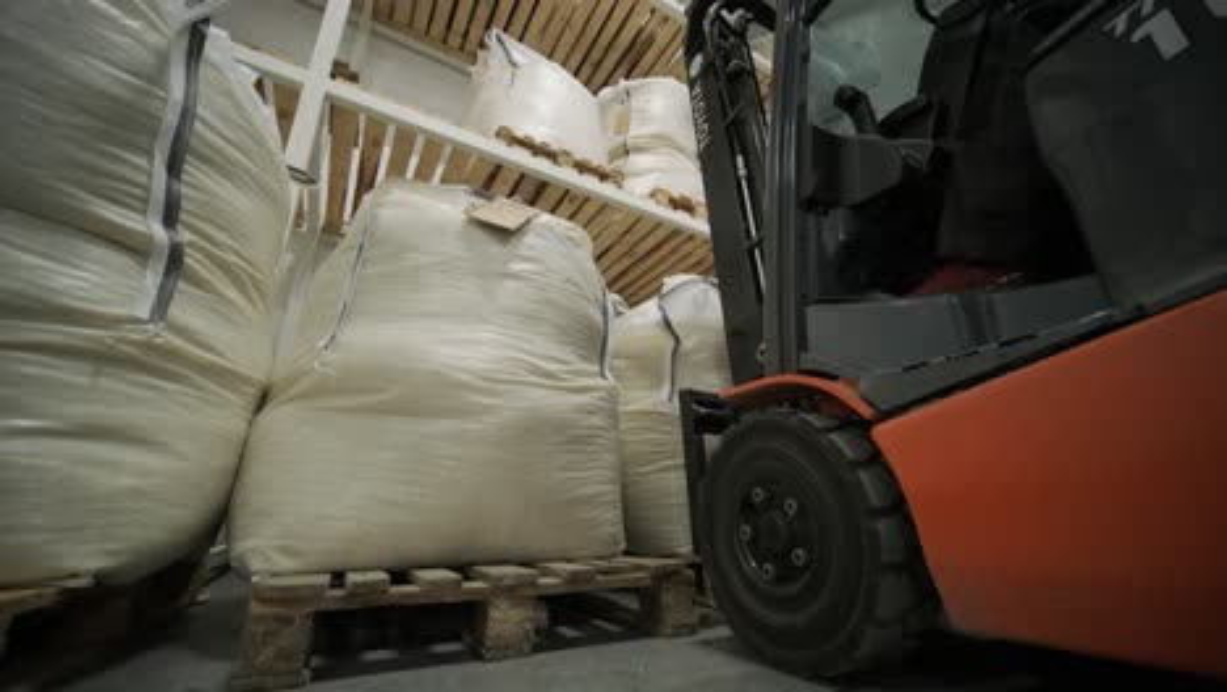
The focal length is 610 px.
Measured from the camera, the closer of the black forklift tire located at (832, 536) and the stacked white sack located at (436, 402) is the black forklift tire.
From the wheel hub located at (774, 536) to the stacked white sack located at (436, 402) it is 0.9 m.
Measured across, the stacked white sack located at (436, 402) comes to 1.1 m.
